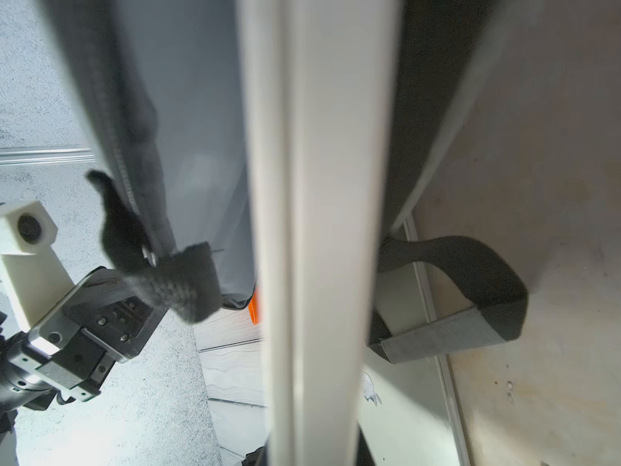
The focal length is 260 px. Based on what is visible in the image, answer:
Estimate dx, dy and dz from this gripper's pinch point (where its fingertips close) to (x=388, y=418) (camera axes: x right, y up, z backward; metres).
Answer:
(0.070, -0.105, -0.141)

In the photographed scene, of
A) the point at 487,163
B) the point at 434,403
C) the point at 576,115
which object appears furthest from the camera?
the point at 434,403

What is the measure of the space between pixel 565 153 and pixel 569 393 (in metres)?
0.095

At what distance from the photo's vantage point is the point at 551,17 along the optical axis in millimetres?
99

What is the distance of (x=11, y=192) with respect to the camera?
65.0 centimetres

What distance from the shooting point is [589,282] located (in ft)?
0.318

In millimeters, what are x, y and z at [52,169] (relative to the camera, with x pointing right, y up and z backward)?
(-653, 150, -686)

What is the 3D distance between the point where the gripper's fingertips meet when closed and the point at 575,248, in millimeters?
112

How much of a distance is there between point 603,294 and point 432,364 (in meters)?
0.103

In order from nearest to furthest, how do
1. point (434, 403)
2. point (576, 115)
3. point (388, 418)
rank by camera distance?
point (576, 115) < point (434, 403) < point (388, 418)

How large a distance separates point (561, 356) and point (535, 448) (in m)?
0.053

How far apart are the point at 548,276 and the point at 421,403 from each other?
13.1 centimetres

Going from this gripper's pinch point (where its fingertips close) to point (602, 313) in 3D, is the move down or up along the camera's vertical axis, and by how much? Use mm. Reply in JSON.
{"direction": "up", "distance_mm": 26}

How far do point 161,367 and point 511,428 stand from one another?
2.594ft

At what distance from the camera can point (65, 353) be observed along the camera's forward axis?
18.8 centimetres

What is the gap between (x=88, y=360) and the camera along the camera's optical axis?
20.0 centimetres

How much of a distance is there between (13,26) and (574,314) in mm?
977

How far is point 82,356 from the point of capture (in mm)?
198

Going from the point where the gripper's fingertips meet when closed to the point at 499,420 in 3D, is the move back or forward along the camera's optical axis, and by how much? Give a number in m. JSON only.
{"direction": "forward", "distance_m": 0.047}

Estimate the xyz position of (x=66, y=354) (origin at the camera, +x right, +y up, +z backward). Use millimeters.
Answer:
(-176, -82, -189)

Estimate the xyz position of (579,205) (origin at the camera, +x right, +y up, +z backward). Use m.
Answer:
(0.102, 0.010, -0.097)

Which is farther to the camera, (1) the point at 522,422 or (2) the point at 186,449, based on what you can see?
(2) the point at 186,449

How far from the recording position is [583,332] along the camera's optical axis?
0.101m

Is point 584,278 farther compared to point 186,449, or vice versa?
point 186,449

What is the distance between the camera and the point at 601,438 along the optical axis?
0.327 ft

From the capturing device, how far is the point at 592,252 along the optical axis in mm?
95

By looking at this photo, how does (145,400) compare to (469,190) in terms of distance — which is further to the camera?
(145,400)
